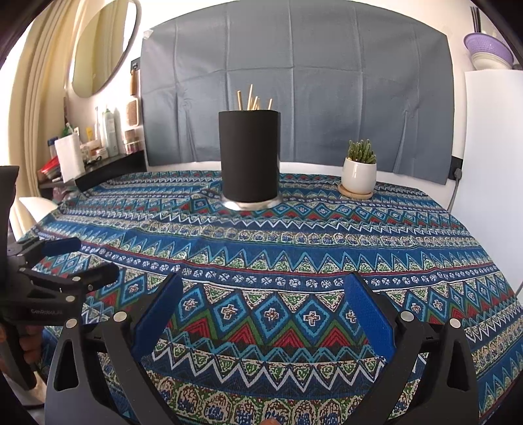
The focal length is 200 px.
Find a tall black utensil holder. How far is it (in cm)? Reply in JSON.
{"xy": [249, 135], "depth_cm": 28.7}
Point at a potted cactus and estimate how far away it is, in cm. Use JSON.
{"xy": [358, 174], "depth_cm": 36.8}
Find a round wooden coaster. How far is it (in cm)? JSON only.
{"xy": [342, 189], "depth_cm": 40.5}
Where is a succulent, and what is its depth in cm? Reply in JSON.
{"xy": [360, 152], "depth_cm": 36.5}
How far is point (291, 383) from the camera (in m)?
0.101
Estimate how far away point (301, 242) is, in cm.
25.5
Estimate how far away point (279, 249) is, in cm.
24.0
